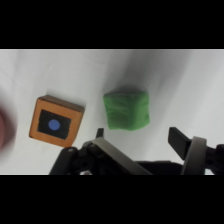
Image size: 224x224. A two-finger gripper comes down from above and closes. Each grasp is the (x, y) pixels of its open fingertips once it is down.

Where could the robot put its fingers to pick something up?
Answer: [[120, 130], [126, 89]]

